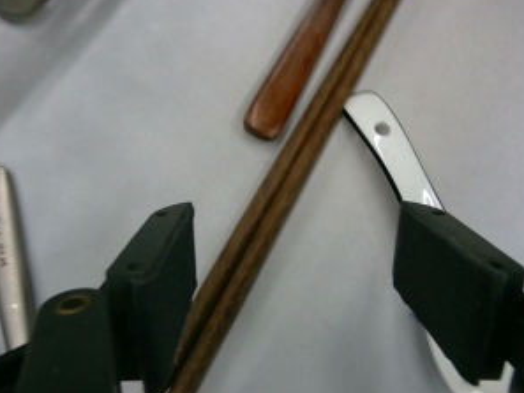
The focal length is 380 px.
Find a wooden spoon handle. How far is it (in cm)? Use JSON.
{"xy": [276, 99], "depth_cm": 15.0}
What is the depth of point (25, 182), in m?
0.142
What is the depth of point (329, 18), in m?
0.161
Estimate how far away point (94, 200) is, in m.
0.144
